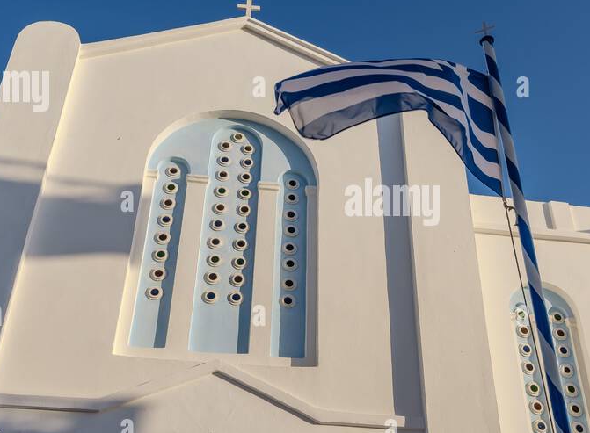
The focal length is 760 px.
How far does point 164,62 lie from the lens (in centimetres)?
890

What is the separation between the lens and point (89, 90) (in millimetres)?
8524

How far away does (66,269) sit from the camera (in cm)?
716

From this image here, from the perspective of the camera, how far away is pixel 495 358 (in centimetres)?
734

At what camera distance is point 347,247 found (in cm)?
759

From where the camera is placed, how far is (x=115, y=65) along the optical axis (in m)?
8.80

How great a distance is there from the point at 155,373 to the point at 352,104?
2827 mm

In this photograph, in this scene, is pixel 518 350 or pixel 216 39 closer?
pixel 518 350

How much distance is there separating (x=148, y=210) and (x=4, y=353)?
190cm

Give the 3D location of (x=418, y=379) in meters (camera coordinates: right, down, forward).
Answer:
(1.12, 1.48, 6.76)

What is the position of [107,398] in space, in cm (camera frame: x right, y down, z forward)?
(-150, 148, 637)

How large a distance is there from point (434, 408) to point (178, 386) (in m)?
2.20

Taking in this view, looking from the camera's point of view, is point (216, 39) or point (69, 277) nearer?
point (69, 277)

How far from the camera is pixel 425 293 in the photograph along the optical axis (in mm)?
7164

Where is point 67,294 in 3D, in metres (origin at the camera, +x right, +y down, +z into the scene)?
(-1.99, 0.70, 7.01)

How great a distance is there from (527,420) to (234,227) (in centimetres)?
344

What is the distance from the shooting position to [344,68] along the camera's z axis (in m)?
6.65

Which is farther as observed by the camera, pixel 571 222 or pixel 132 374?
pixel 571 222

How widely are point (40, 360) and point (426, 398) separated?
327cm

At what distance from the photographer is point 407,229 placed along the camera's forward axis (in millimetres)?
7755

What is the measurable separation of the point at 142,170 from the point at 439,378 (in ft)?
11.8
